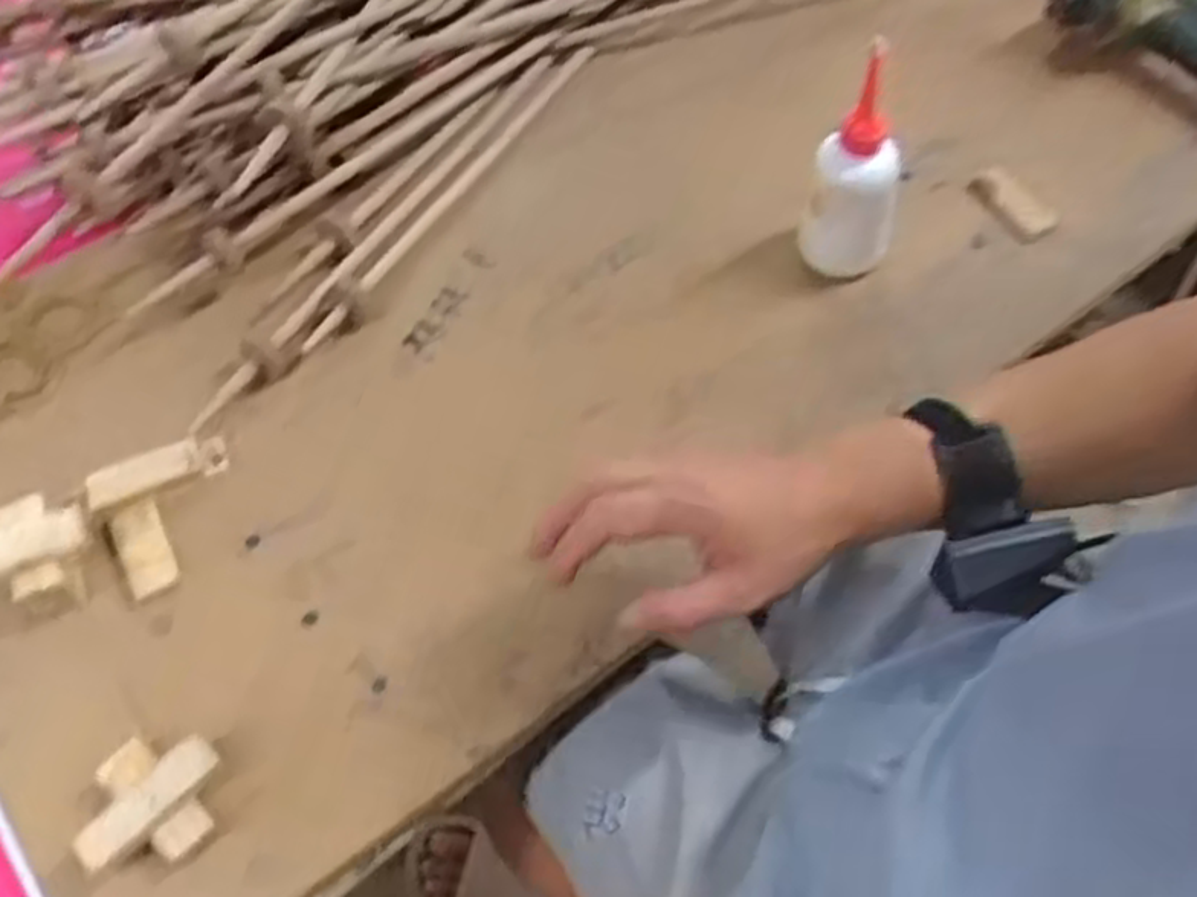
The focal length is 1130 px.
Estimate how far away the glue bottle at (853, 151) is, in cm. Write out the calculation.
Endpoints: (882, 37), (825, 277)
Real size ≈ 16.4 cm
Size in pixels = √((882 - 825)² + (277 - 37)²) = 247 px
Distance = focal length · real size / size in pixels = 1130 · 16.4 / 247 = 75.0 cm
